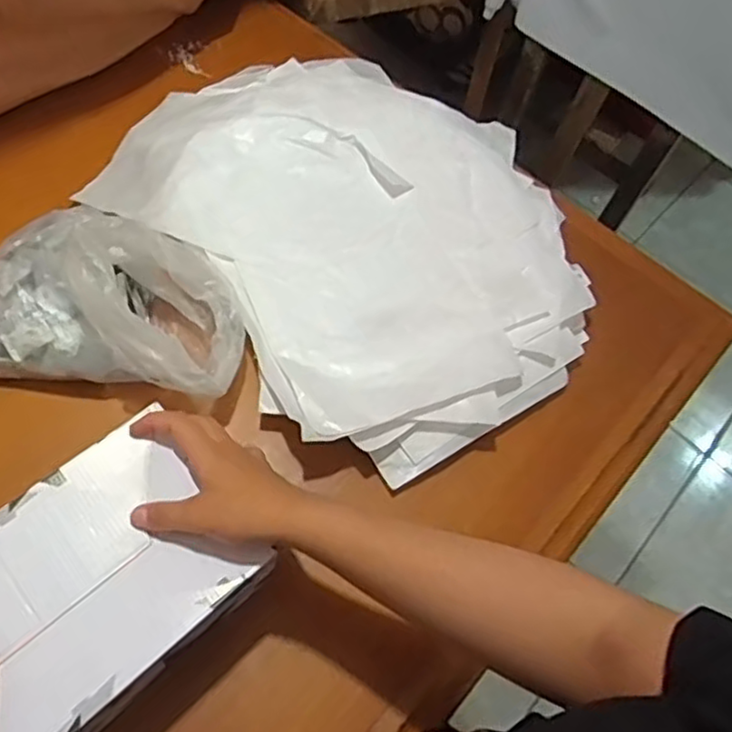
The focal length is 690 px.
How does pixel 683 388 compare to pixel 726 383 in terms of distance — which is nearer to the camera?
pixel 683 388

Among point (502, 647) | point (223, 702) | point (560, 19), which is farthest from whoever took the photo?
point (560, 19)

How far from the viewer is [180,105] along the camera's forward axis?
0.779 metres

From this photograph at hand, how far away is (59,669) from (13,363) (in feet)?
0.888

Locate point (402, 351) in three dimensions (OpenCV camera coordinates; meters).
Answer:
(0.032, -0.017, 0.666)

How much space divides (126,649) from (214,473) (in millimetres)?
122

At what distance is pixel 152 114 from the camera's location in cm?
78.4

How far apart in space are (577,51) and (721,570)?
3.476 ft

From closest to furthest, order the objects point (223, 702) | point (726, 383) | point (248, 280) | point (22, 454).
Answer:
point (223, 702) → point (22, 454) → point (248, 280) → point (726, 383)

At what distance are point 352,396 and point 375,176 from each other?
27.7 centimetres

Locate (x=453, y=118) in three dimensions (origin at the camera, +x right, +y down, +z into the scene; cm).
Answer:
(10.4, -30.5, 82.9)

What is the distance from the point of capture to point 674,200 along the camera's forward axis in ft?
6.018

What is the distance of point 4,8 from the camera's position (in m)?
0.662

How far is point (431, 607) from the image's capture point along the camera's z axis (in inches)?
17.49

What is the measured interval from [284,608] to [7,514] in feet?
0.767

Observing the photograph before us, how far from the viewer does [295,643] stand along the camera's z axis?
0.573 metres

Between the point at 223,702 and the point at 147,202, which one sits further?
the point at 147,202

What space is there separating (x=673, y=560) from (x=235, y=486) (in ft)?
4.122

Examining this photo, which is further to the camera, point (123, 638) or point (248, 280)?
point (248, 280)

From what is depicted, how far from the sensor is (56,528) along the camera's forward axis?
1.590 ft

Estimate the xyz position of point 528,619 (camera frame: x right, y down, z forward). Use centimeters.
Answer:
(9.0, 14.1, 42.8)

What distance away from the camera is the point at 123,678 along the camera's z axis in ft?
1.489

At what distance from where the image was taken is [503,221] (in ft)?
2.503
